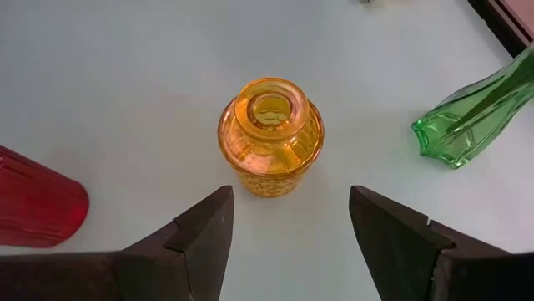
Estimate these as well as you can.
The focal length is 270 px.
Query: In this picture, how far from the camera is the yellow vase at (270, 136)?
A: 16 cm B: 23 cm C: 34 cm
Result: A
Query: Do you know how wide the yellow vase at (270, 136) is?
A: 12 cm B: 6 cm
Result: B
Query: Depth reading at the red vase at (37, 205)?
A: 9 cm B: 4 cm C: 19 cm
Result: C
